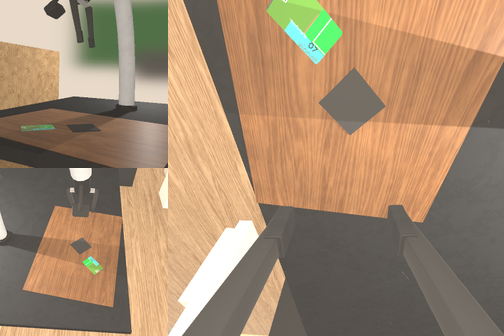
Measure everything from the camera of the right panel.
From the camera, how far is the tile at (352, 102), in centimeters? 30.9 cm
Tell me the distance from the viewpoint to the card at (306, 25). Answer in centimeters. 26.0 cm
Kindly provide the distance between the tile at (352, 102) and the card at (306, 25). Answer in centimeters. 11.6 cm
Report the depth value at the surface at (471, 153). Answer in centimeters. 34.4 cm
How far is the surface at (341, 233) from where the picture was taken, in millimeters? 498 mm
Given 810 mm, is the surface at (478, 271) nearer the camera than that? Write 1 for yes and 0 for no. 1
